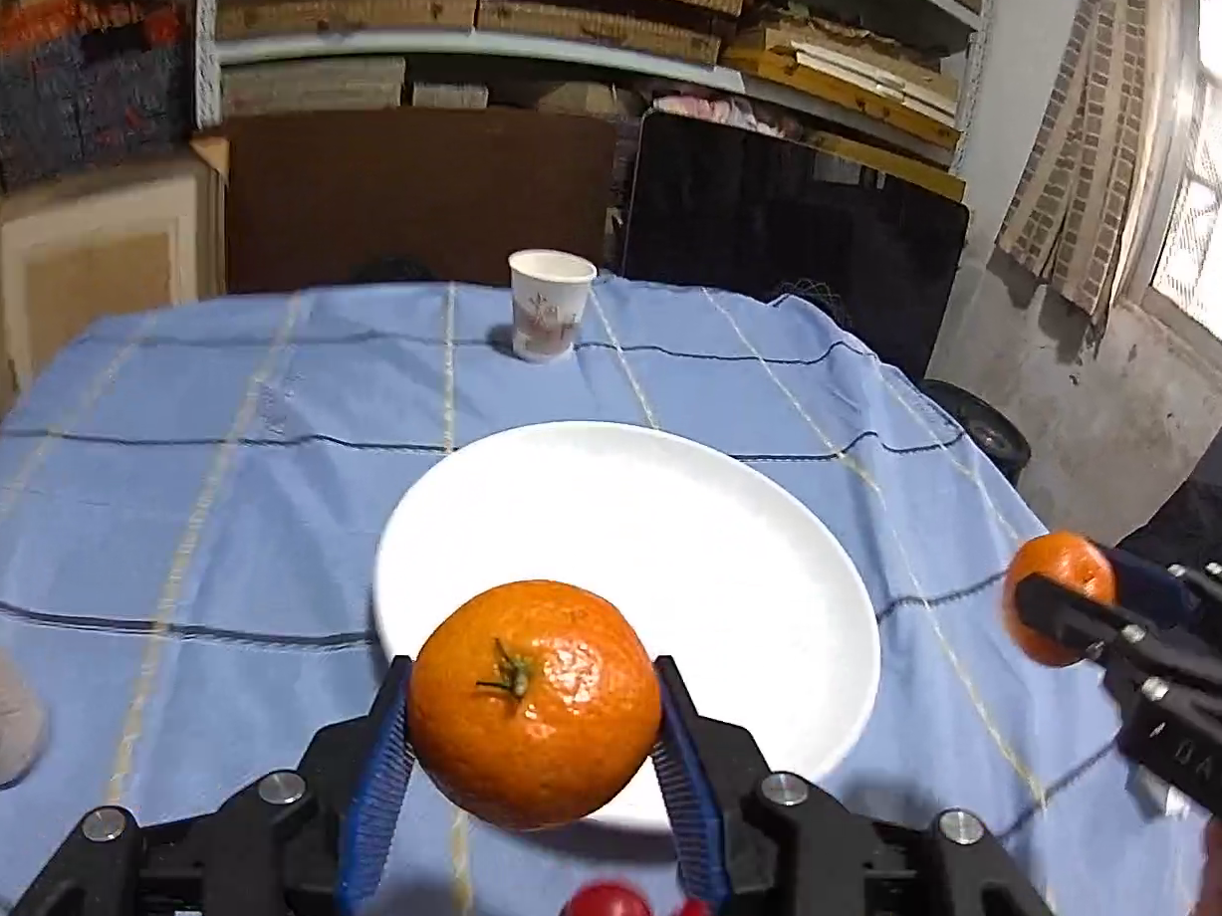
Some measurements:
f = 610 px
- Which object is larger in real-world size, the paper cup or the large tan-orange round fruit at pixel (531, 694)?
(1) the paper cup (2) the large tan-orange round fruit
- 1
- To get to the white plate at pixel (725, 572), which way along the depth axis does the large tan-orange round fruit at pixel (531, 694) move, closer to the camera or farther from it?
(1) closer (2) farther
- 2
- which way does the paper cup move in the image to get to the white plate at pixel (725, 572), up or down?
(1) down (2) up
- 1
- Compared with the large tan-orange round fruit at pixel (531, 694), is the paper cup closer to the camera or farther from it?
(1) farther (2) closer
- 1
- quick one: does the white plate at pixel (725, 572) move right or left to get to the large tan-orange round fruit at pixel (531, 694)?
(1) right (2) left
- 2
- In this photo, which way must the paper cup travel vertically to reach the large tan-orange round fruit at pixel (531, 694): up or down?
(1) up (2) down
- 2
